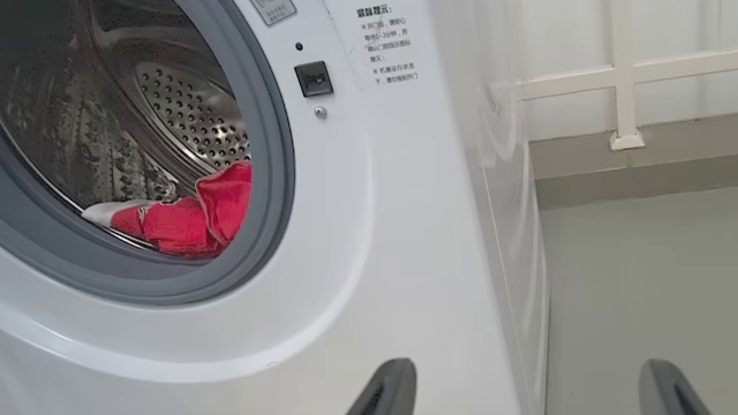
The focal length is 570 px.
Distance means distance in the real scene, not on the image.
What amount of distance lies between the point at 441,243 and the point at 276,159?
0.140m

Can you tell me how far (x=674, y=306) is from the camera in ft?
2.642

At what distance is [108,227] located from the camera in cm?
65.7

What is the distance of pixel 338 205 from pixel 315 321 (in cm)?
11.9

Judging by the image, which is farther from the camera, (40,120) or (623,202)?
(623,202)

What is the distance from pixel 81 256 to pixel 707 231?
3.164ft

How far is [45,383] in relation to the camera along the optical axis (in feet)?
2.132

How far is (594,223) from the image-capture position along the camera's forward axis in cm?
113.7

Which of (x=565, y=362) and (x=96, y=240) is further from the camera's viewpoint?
(x=565, y=362)

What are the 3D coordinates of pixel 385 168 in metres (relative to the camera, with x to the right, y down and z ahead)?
(0.013, -0.027, 0.434)

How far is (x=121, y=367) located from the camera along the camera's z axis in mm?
616

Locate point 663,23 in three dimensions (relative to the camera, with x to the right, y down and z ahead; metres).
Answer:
(0.644, -0.415, 1.241)

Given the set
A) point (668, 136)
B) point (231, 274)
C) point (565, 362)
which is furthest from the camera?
point (668, 136)

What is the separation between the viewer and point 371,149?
1.416ft

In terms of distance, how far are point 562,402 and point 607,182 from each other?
639 mm

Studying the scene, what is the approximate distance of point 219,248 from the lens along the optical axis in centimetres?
61.2

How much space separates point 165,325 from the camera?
59.3 cm

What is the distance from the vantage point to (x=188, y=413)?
0.616m

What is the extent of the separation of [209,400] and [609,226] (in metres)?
0.832

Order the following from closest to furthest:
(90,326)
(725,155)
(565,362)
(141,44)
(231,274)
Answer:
(231,274)
(90,326)
(565,362)
(141,44)
(725,155)

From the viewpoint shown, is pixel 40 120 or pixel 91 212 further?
pixel 40 120

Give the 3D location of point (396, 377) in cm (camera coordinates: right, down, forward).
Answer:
(0.4, 2.9, 9.7)

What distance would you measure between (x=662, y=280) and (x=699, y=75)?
68.1 centimetres
